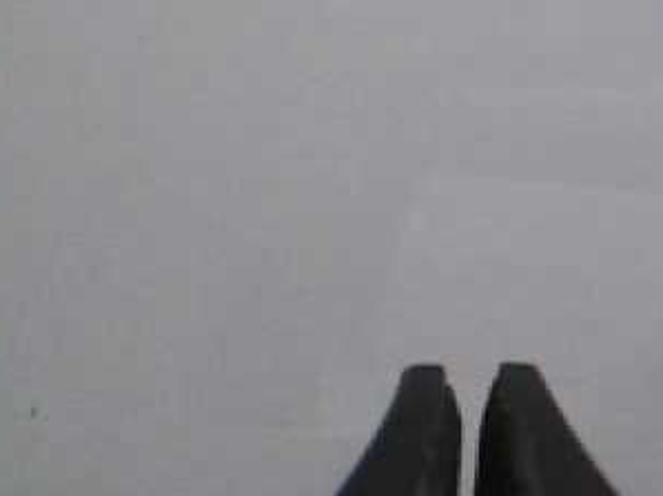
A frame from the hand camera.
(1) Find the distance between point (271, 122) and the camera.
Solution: about 26.4 cm
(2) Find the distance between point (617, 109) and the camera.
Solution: about 26.4 cm
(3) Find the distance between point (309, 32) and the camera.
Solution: about 25.8 cm
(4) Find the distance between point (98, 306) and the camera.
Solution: about 27.8 cm
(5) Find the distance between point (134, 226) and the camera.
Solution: about 27.2 cm
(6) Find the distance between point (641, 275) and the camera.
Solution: about 27.8 cm
